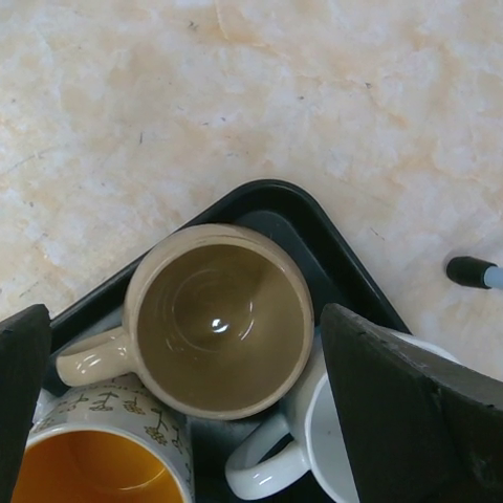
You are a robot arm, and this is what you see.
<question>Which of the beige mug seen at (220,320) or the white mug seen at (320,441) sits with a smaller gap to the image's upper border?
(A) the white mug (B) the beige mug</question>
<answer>B</answer>
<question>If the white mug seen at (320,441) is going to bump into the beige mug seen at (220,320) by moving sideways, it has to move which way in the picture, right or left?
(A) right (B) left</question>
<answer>B</answer>
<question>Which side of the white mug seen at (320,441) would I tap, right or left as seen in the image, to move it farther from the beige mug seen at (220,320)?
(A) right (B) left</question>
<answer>B</answer>
